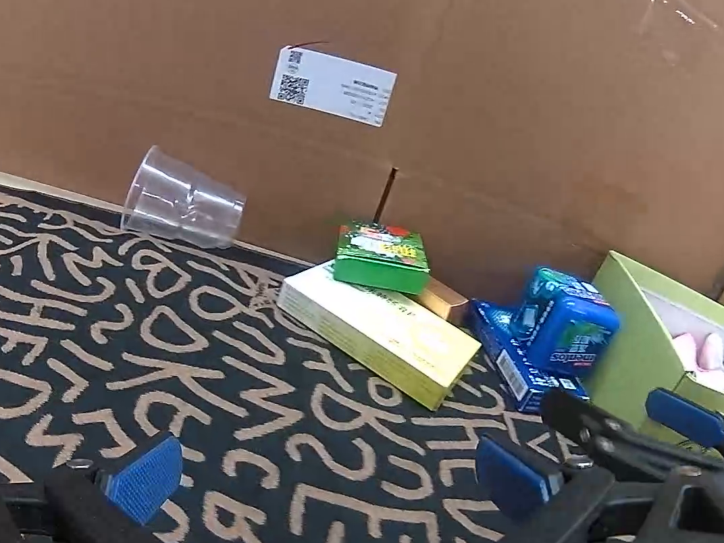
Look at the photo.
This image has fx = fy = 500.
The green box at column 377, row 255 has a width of 0.06 meters.
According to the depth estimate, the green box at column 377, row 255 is 0.32 meters from the camera.
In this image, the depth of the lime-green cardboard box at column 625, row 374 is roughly 0.28 meters.
